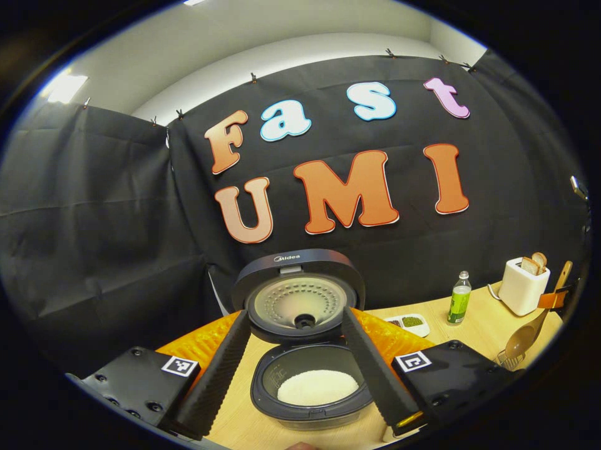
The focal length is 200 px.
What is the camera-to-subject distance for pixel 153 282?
0.65 metres

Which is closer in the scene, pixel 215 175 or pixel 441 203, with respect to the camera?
pixel 441 203

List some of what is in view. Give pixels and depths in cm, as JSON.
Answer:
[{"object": "rice cooker", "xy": [298, 294], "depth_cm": 31.8}]

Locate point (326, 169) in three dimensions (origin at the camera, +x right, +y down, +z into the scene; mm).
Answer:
(98, -233, 712)

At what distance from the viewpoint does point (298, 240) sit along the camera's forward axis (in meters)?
0.80

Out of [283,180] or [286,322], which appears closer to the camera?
[286,322]

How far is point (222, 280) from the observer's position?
3.408 ft

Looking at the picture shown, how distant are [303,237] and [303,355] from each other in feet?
1.70

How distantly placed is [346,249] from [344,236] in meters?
0.06

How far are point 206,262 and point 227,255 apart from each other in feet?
0.52

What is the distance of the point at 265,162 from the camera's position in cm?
80.3

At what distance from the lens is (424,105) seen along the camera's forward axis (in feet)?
1.83

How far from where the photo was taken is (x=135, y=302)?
0.52 metres

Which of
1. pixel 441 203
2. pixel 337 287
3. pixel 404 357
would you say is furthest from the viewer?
pixel 441 203

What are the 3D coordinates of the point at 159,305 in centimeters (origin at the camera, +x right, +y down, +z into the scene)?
(-60.2, 39.6, 63.5)

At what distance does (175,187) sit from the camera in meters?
0.98

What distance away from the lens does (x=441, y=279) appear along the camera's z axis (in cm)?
61.0

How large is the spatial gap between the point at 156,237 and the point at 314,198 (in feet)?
2.46
